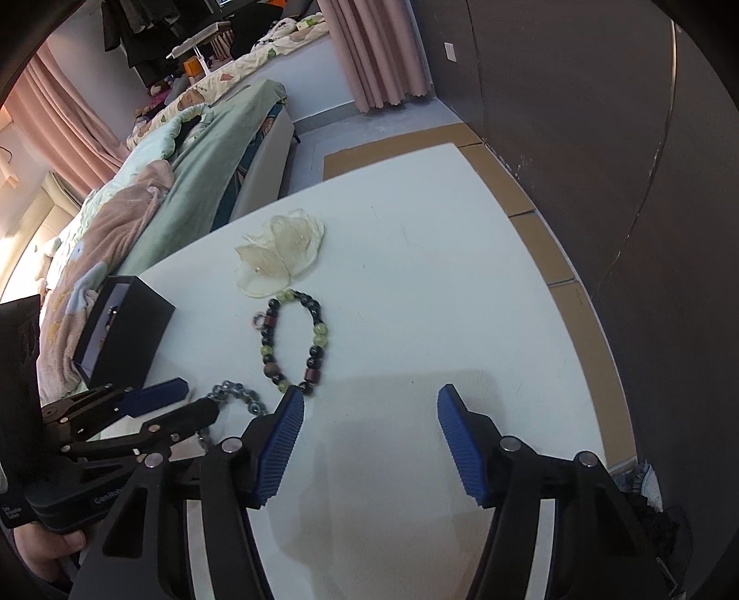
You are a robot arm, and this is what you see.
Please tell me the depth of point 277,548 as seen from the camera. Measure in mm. 115 millimetres
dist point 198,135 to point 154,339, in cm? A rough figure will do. 84 centimetres
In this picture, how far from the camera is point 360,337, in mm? 165 millimetres
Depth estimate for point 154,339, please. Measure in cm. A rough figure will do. 22 centimetres
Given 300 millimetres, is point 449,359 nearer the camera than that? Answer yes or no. yes
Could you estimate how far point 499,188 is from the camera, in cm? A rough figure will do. 78 centimetres
